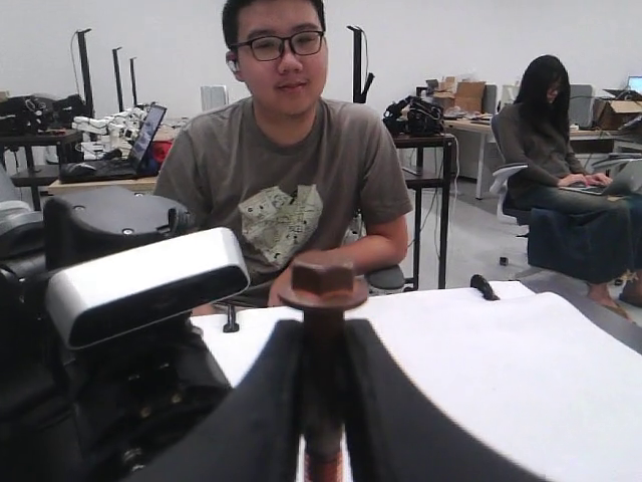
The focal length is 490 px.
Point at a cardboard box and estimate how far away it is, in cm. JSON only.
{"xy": [612, 114], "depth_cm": 345.9}
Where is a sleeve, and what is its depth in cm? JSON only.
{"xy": [384, 200], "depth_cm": 84.6}
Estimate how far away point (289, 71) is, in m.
0.702
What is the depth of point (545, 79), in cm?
245.3
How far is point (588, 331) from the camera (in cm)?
67.2
